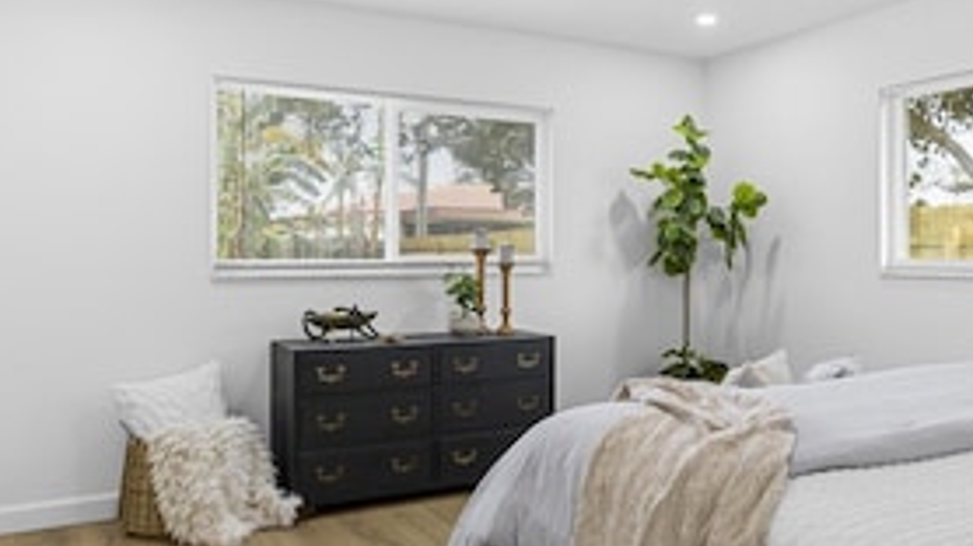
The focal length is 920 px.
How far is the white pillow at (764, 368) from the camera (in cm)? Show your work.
Endpoints: (723, 383), (791, 364)
Real size ≈ 33.5 cm
Apparent size = √((791 − 723)² + (383 − 364)²) = 71 px
Depth = focal length × real size ÷ apparent size = 920 × 33.5 ÷ 71 = 434.1 cm
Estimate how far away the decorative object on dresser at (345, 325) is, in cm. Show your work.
Endpoints: (300, 324), (376, 321)
Real size ≈ 36.7 cm
Apparent size = √((376 − 300)² + (324 − 321)²) = 76 px
Depth = focal length × real size ÷ apparent size = 920 × 36.7 ÷ 76 = 444.3 cm
